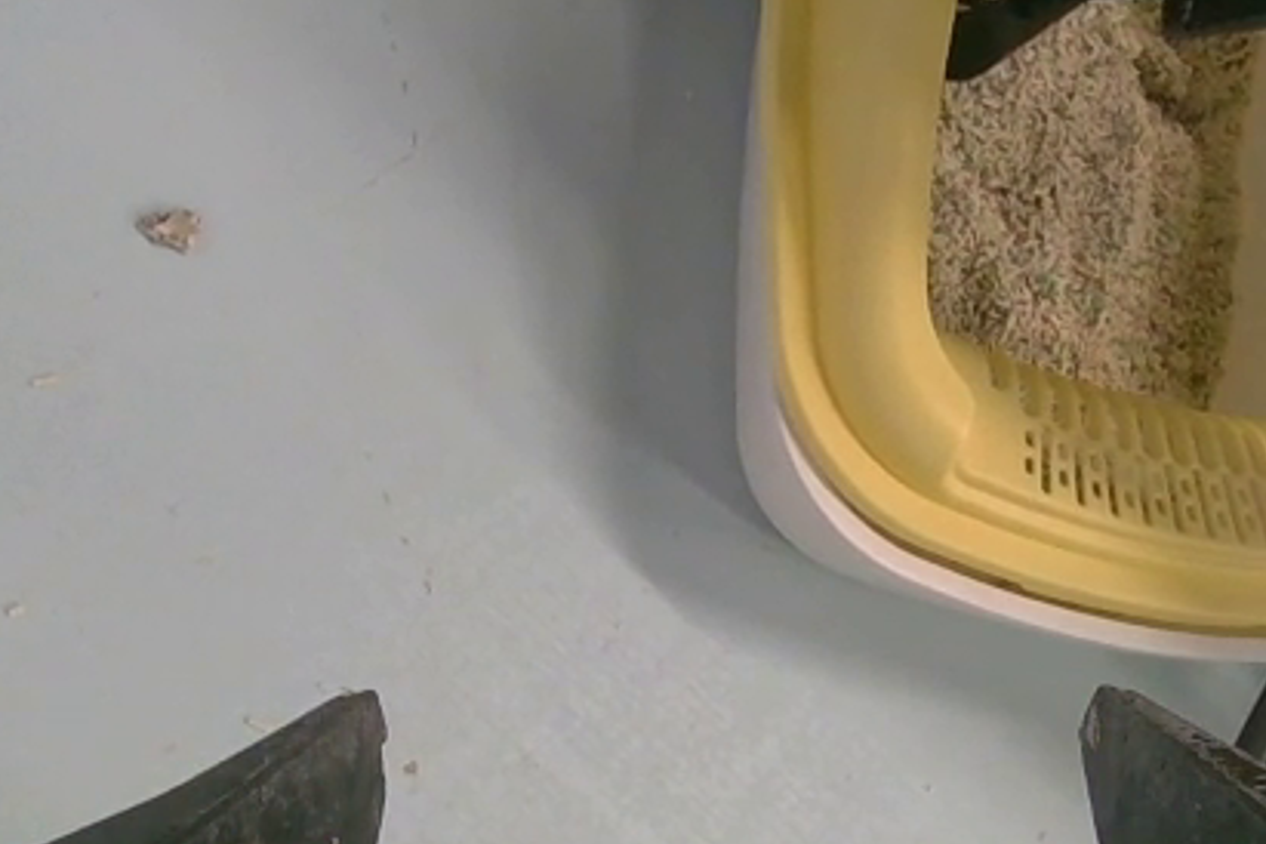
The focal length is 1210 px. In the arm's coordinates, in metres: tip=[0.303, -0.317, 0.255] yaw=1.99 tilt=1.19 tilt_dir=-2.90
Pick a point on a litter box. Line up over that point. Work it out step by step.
Litter box: pixel (1252, 525)
Where the gripper would land: (418, 802)
Error right in the image ≈ 0.252 m
Error up in the image ≈ 0.090 m
Image right, in the arm's axes = (cos(yaw), sin(yaw)) = (cos(1.99), sin(1.99)) = (-0.407, 0.913)
Image up, in the arm's axes = (-sin(yaw), cos(yaw)) = (-0.913, -0.407)
Move = error right × image right + error up × image up = 0.252 × (-0.407, 0.913) + 0.090 × (-0.913, -0.407) = (-0.185, 0.193) m
Goal = tip + move = (0.303, -0.317) + (-0.185, 0.193) = (0.118, -0.124) m
Distance to move = √((-0.185)² + 0.193²) = 0.267 m
Lined up to begin with (within 0.02 m)? 0.267 ≥ 0.02, so no
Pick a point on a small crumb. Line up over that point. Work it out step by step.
Small crumb: pixel (170, 229)
Where the gripper would land: (418, 802)
Error right in the image ≈ -0.087 m
Error up in the image ≈ 0.170 m
Image right, in the arm's axes = (cos(yaw), sin(yaw)) = (cos(1.99), sin(1.99)) = (-0.407, 0.913)
Image up, in the arm's axes = (-sin(yaw), cos(yaw)) = (-0.913, -0.407)
Move = error right × image right + error up × image up = -0.087 × (-0.407, 0.913) + 0.170 × (-0.913, -0.407) = (-0.120, -0.149) m
Goal = tip + move = (0.303, -0.317) + (-0.120, -0.149) = (0.183, -0.466) m
Distance to move = √((-0.120)² + (-0.149)²) = 0.191 m
Lined up to begin with (within 0.02 m)? 0.191 ≥ 0.02, so no
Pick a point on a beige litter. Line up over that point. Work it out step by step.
Beige litter: pixel (1082, 254)
Where the gripper would land: (418, 802)
Error right in the image ≈ 0.252 m
Error up in the image ≈ 0.227 m
Image right, in the arm's axes = (cos(yaw), sin(yaw)) = (cos(1.99), sin(1.99)) = (-0.407, 0.913)
Image up, in the arm's axes = (-sin(yaw), cos(yaw)) = (-0.913, -0.407)
Move = error right × image right + error up × image up = 0.252 × (-0.407, 0.913) + 0.227 × (-0.913, -0.407) = (-0.310, 0.138) m
Goal = tip + move = (0.303, -0.317) + (-0.310, 0.138) = (-0.007, -0.179) m
Distance to move = √((-0.310)² + 0.138²) = 0.339 m
Lined up to begin with (within 0.02 m)? 0.339 ≥ 0.02, so no
